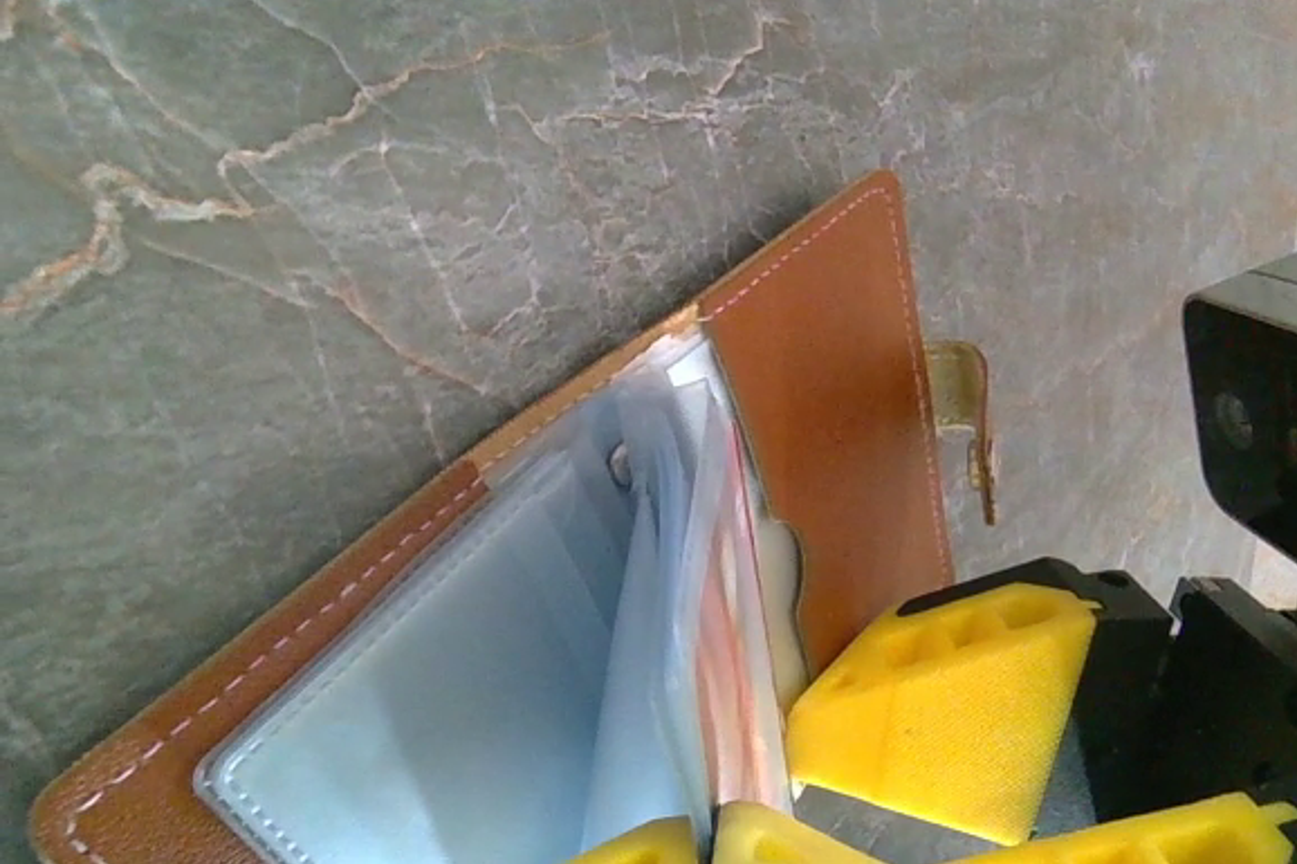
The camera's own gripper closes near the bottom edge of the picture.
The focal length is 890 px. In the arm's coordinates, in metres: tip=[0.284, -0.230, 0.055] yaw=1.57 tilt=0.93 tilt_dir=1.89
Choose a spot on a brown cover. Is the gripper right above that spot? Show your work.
Brown cover: pixel (811, 324)
Spot straight below the gripper: (500, 762)
Gap right in the picture ~ 0.068 m
Gap up in the picture ~ 0.057 m
Picture right, in the arm's axes = (cos(yaw), sin(yaw)) = (cos(1.57), sin(1.57)) = (0.001, 1.000)
Picture up, in the arm's axes = (-sin(yaw), cos(yaw)) = (-1.000, 0.001)
Move = gap right * picture right + gap up * picture up = 0.068 * (0.001, 1.000) + 0.057 * (-1.000, 0.001) = (-0.057, 0.068) m
New position = tip + move = (0.284, -0.230) + (-0.057, 0.068) = (0.227, -0.162) m
Distance to move = sqrt((-0.057)**2 + 0.068**2) = 0.089 m
Lined up (within 0.02 m)? 0.089 >= 0.02, so no
